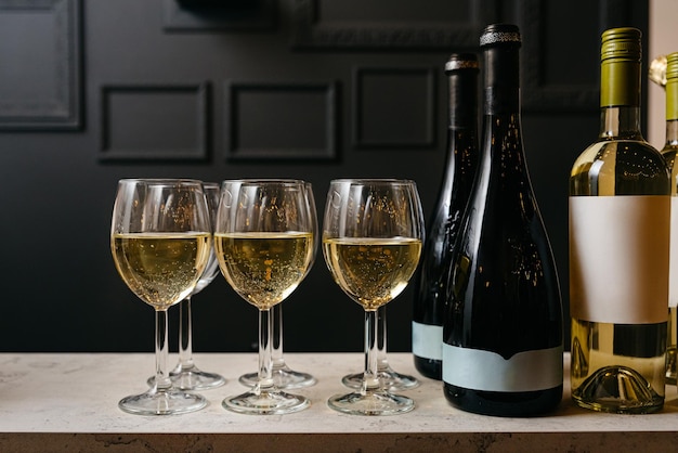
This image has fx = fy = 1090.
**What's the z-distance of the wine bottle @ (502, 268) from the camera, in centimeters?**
about 88 centimeters

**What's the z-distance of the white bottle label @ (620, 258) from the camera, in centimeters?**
about 85 centimeters

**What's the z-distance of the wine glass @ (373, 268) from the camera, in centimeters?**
about 88 centimeters

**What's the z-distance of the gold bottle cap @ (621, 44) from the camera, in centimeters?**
about 85 centimeters

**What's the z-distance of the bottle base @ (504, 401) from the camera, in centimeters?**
about 85 centimeters

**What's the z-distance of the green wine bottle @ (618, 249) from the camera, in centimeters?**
about 85 centimeters

